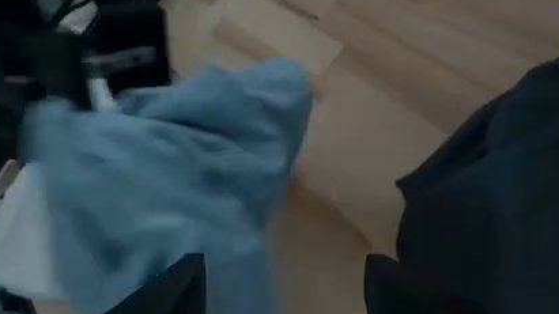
Operator: Distance of the garment seen at (537, 246) from the gripper fingertips? Reply in plain English.
Robot: approx 18.4 cm
